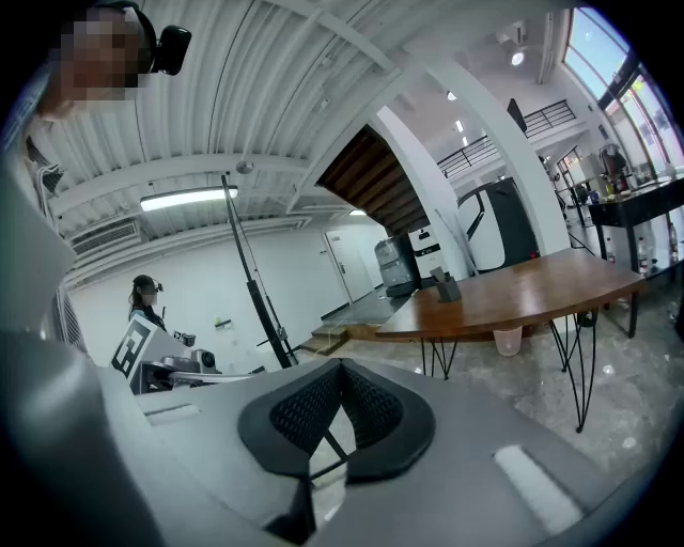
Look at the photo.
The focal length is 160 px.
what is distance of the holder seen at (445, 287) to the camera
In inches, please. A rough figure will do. About 26 in.
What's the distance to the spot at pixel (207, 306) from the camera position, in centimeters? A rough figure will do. Depth: 225 cm.
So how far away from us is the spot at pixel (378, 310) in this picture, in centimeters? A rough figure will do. The camera is 259 cm from the spot at pixel (378, 310).
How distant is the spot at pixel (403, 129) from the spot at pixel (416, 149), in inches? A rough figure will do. ~18 in
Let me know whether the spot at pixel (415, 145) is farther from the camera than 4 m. no
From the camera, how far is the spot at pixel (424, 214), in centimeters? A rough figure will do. It's roughly 292 cm from the lens.
